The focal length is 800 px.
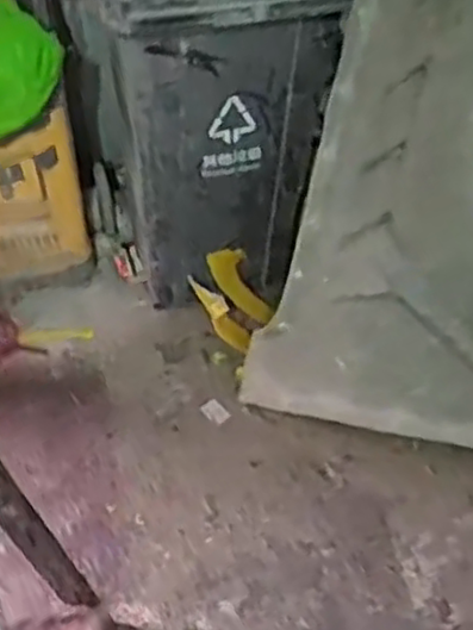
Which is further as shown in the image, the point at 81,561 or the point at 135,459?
the point at 135,459

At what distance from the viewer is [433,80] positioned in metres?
1.399

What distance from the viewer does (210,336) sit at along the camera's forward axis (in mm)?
1974

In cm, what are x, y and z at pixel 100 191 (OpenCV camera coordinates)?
(-36.6, -33.2, 215.2)

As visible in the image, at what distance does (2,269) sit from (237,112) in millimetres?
762

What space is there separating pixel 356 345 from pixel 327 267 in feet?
0.617

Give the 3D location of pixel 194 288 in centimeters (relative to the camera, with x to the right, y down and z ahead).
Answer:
(-9.6, -5.9, 183.8)

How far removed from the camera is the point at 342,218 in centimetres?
155.3

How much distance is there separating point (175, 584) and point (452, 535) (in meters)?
0.577

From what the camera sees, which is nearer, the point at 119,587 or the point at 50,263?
the point at 119,587

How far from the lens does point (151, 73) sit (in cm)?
143.6

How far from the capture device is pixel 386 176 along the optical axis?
1.513 meters

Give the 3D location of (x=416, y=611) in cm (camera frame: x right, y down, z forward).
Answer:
(35.4, 58.3, 155.6)

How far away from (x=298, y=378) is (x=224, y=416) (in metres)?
0.203

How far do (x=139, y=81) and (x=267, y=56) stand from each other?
23.7 cm

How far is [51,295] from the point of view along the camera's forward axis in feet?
6.761

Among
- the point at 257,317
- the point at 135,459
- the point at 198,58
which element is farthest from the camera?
the point at 257,317

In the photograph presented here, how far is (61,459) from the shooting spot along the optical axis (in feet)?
5.654

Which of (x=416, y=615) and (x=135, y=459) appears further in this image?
(x=135, y=459)

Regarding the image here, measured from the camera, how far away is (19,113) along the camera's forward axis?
156.4 centimetres

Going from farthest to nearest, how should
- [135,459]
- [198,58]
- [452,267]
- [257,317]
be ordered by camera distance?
[257,317], [135,459], [452,267], [198,58]

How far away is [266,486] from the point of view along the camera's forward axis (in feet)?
5.594

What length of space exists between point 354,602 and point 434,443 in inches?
15.60
